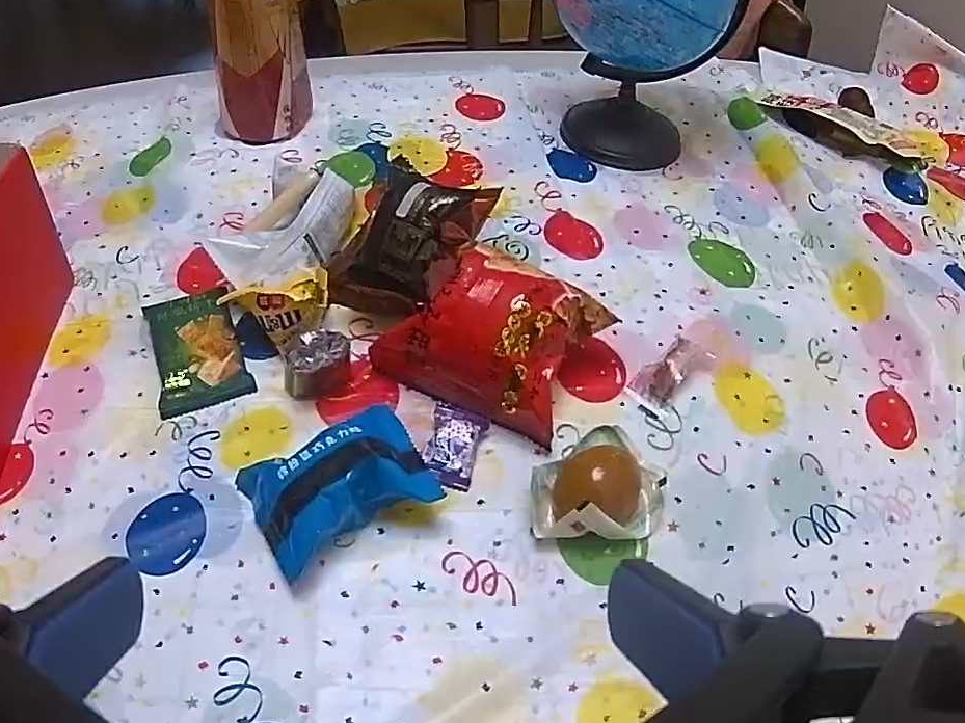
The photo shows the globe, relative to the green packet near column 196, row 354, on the right.
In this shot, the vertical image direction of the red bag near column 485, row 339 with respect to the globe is down.
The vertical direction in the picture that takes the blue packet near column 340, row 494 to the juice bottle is up.
